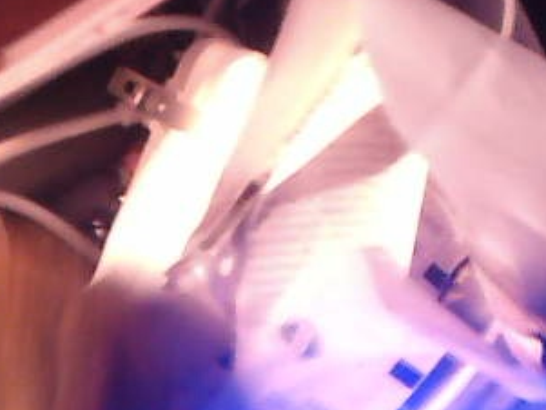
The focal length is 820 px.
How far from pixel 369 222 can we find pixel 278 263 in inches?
0.84

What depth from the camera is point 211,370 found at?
0.18m

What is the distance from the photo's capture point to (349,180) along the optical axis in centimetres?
17.0

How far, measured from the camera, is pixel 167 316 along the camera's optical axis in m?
0.18

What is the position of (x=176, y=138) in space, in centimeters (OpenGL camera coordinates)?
(-2.1, 1.4, -17.7)

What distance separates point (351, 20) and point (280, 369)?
0.256ft

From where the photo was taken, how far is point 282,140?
0.17 metres

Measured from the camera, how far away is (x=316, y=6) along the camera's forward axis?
6.52 inches

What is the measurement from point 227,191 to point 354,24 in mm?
44

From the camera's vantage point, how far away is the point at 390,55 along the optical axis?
16.1 cm

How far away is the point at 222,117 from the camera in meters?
0.17

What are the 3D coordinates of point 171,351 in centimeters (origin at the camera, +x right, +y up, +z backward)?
(-2.2, -3.2, -18.3)

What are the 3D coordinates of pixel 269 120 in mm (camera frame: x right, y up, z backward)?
(-1, 18, -170)

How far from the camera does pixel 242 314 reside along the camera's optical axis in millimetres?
181

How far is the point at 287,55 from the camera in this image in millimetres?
168
